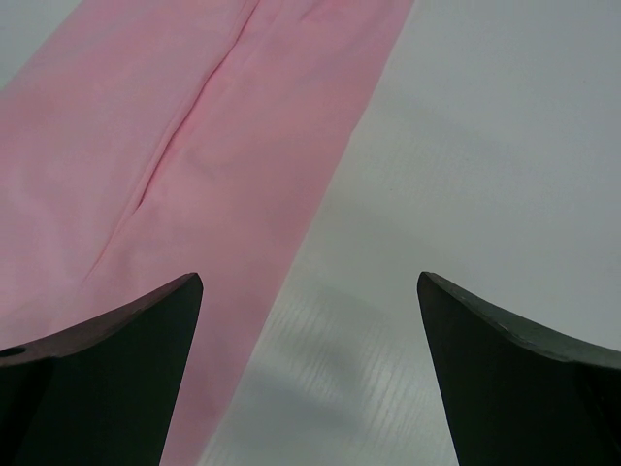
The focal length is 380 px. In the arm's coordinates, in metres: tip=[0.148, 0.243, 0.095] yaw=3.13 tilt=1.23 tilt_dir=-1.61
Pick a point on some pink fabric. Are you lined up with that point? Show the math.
Pink fabric: pixel (176, 131)
Where the gripper would land if it went straight down: (299, 314)
Offset right in the image ≈ -0.085 m
Offset up in the image ≈ 0.120 m
Image right, in the arm's axes = (cos(yaw), sin(yaw)) = (cos(3.13), sin(3.13)) = (-1.000, 0.012)
Image up, in the arm's axes = (-sin(yaw), cos(yaw)) = (-0.012, -1.000)
Move = offset right × image right + offset up × image up = -0.085 × (-1.000, 0.012) + 0.120 × (-0.012, -1.000) = (0.084, -0.121) m
New position = tip + move = (0.148, 0.243) + (0.084, -0.121) = (0.232, 0.122) m
Length of the move = √(0.084² + (-0.121)²) = 0.147 m
Lined up (within 0.02 m)? 0.147 ≥ 0.02, so no
